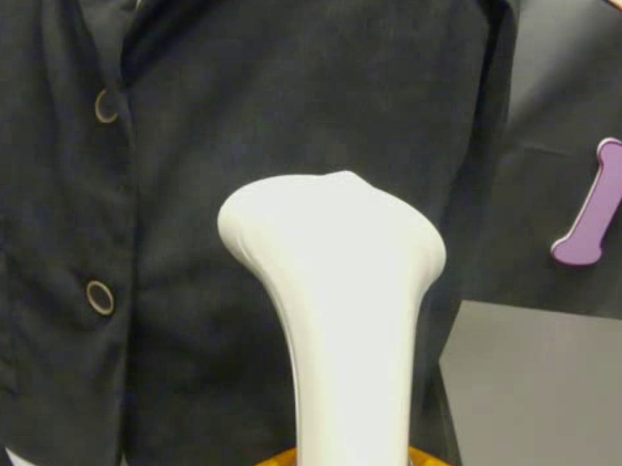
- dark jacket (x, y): (281,71)
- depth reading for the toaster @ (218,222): No toaster visible
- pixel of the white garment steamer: (346,332)
